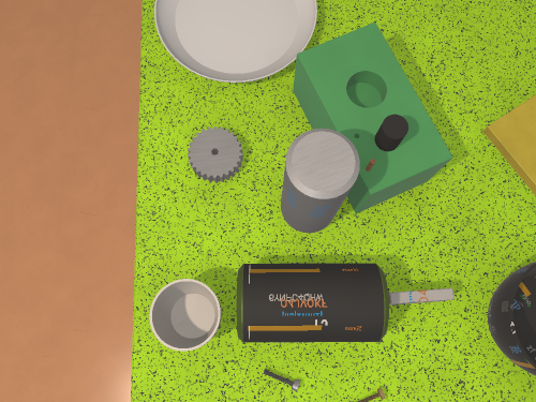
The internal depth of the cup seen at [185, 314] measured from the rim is 4 centimetres.
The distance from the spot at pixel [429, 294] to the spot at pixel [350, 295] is 8 centimetres.
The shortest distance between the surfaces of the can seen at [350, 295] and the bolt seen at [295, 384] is 3 centimetres.
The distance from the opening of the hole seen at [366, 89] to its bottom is 2 centimetres.
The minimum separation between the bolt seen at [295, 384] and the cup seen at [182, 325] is 6 centimetres.
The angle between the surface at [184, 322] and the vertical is 90 deg.
